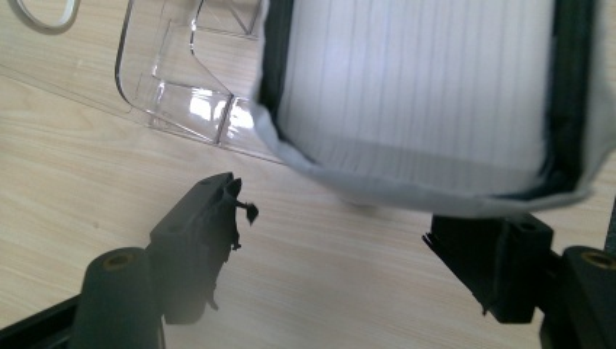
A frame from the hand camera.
lens-to-organiser at (x=180, y=80) distance ... 0.289 metres
the point at (x=265, y=294) z-depth ... 0.258 metres
viewer distance to the point at (x=515, y=307) ... 0.072 metres
line length the organiser at (x=180, y=80) to the point at (x=196, y=133) ... 0.053 metres
which farther the point at (x=381, y=295) or the point at (x=196, y=133) ... The point at (x=196, y=133)
measured depth of the point at (x=334, y=279) ... 0.248 metres
